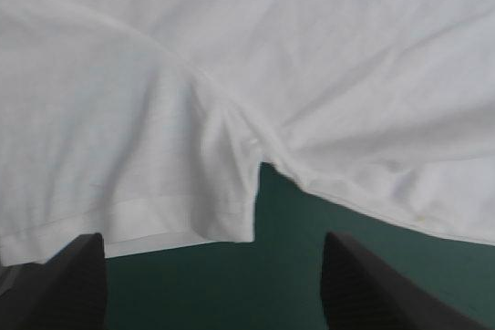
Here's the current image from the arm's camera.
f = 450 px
left/right distance from the fingertips to the T-shirt at (x=124, y=84)
Report lengths in m.
Answer:
left 0.051
on the wrist cam picture how far up or down is the T-shirt at (x=124, y=84) from where the fingers aim
Report lengths in m.
Answer:
up 0.012
how far till the fingertips are even with the T-shirt at (x=124, y=84)
Report lengths in m.
Answer:
0.169
